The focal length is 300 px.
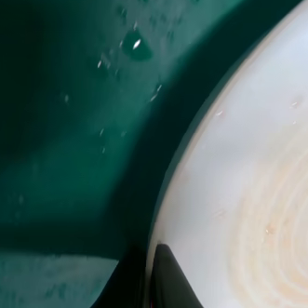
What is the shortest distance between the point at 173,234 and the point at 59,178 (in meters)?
0.040

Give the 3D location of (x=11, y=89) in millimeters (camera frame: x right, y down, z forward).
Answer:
(-35, -16, 72)

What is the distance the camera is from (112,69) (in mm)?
77

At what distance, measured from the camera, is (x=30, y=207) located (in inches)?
3.30

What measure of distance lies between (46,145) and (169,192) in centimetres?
3.8

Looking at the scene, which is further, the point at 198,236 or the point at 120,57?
the point at 198,236

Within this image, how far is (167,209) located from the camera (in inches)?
3.70

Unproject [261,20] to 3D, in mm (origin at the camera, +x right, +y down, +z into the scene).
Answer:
(30, -37, 83)

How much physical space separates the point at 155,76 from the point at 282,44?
0.038 metres

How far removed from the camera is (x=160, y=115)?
0.084 m

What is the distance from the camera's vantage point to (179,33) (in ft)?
0.257

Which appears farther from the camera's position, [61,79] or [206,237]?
[206,237]

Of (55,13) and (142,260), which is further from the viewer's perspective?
(142,260)

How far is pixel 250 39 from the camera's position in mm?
84

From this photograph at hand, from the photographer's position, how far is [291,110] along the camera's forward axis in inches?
3.75

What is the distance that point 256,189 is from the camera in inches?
3.98

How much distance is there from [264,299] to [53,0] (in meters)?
0.125

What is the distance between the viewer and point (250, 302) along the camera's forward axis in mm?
118

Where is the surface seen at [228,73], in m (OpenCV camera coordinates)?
(0.021, -0.023, 0.085)

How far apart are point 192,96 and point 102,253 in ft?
0.183
